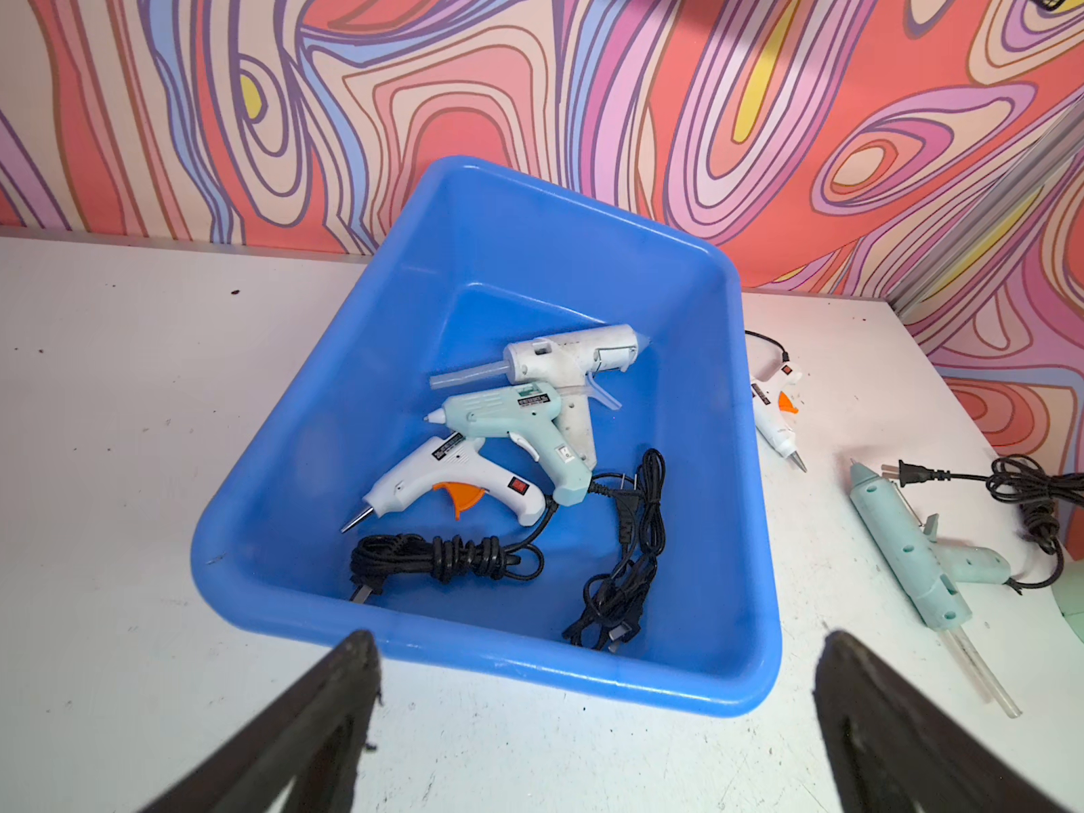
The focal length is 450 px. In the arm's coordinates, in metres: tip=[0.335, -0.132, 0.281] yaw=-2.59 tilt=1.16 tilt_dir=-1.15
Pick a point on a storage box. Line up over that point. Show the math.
Storage box: at (337, 395)
Where the gripper would land: (479, 745)
Gap right in the picture ≈ -0.123 m
Gap up in the picture ≈ 0.160 m
Picture right, in the arm's axes = (cos(yaw), sin(yaw)) = (cos(-2.59), sin(-2.59)) = (-0.852, -0.524)
Picture up, in the arm's axes = (-sin(yaw), cos(yaw)) = (0.524, -0.852)
Move = gap right * picture right + gap up * picture up = -0.123 * (-0.852, -0.524) + 0.160 * (0.524, -0.852) = (0.189, -0.072) m
Target = tip + move = (0.335, -0.132) + (0.189, -0.072) = (0.524, -0.204) m
Distance to move = sqrt(0.189^2 + (-0.072)^2) = 0.202 m
Already lined up (within 0.02 m)? 0.202 >= 0.02, so no
